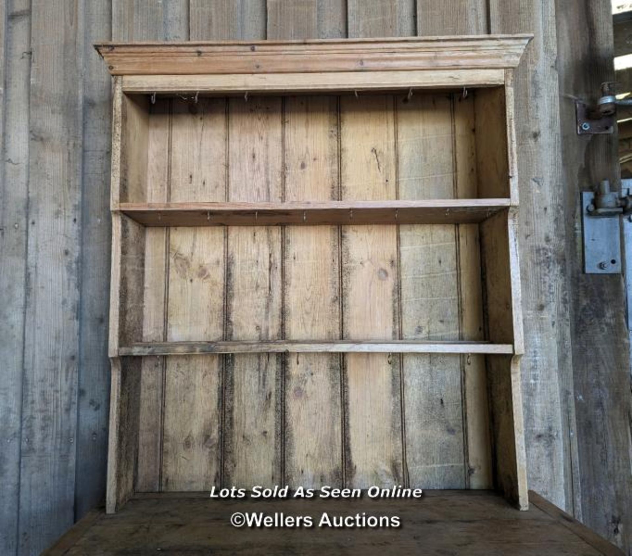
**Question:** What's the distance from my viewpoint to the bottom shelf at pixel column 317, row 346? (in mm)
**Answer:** 1437 millimetres

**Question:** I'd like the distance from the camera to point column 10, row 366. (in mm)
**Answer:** 1660 millimetres

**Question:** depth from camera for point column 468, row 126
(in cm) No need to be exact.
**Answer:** 165 centimetres

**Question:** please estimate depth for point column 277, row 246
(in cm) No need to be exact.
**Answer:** 164 centimetres

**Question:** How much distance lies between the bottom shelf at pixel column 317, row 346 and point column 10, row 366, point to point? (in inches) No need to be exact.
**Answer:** 37 inches

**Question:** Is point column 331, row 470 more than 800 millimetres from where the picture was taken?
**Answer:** yes

